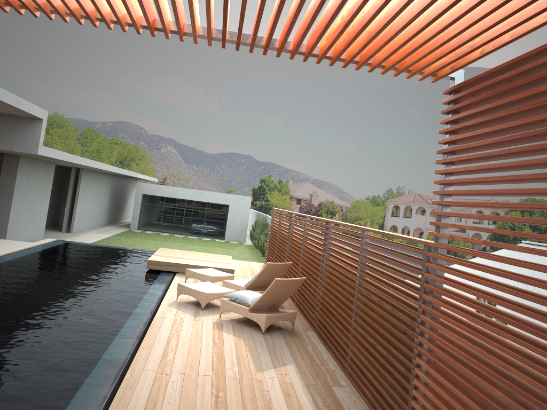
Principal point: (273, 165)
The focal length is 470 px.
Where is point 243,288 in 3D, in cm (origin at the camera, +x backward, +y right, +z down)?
(-875, -56, 228)

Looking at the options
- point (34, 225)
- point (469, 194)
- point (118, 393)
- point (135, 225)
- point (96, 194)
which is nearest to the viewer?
point (469, 194)

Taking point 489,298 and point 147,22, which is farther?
point 147,22

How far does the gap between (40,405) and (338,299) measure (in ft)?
12.3

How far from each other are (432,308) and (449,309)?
1.11ft

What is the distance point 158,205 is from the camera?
91.4 feet

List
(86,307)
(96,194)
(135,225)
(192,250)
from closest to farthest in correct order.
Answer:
(86,307)
(192,250)
(96,194)
(135,225)

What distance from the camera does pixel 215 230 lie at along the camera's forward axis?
28.2 meters

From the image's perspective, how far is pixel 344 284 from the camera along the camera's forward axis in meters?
6.12

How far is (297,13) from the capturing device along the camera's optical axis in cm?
294

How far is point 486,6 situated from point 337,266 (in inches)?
179

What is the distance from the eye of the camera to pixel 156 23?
3.65m

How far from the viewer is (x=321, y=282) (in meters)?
7.24

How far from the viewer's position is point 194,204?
28.2 m

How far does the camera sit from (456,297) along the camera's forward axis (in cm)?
336

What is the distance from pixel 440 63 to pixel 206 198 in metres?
25.2

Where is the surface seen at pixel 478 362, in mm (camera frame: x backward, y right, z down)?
(-3003, 1303, 1256)

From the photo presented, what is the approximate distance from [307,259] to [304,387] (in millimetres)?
3530

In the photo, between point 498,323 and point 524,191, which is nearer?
point 524,191

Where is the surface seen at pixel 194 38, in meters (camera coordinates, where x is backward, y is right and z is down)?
(-3.67, -0.61, -0.99)

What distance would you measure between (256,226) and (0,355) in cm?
2261

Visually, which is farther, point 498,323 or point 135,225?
point 135,225

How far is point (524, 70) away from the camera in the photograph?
2.94m
